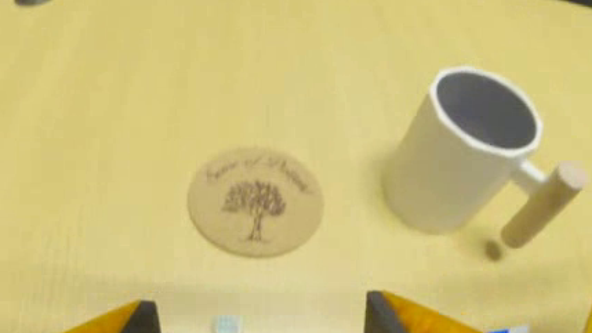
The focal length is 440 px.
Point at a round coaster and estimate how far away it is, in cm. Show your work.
Position in the image: (253, 189)
Endpoints: (188, 202), (322, 202)
Size in pixels = 322 − 188 = 134 px
True size ≈ 9.4 cm
Distance from the camera = focal length × true size ÷ size in pixels = 440 × 9.4 ÷ 134 = 30.9 cm
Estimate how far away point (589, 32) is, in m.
0.593
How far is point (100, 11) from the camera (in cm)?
47.0
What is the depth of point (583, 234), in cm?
29.8
